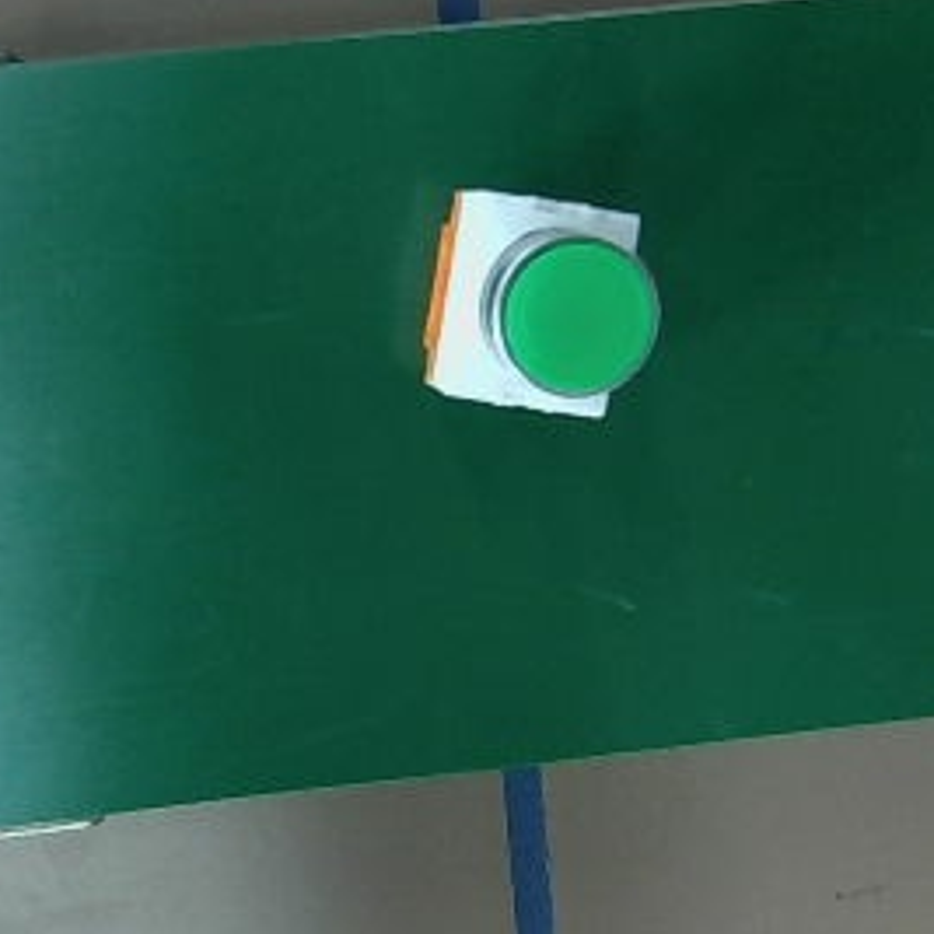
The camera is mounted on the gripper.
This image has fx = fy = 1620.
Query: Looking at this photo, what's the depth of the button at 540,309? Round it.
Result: 28 centimetres
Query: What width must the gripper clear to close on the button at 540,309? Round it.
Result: 3 centimetres
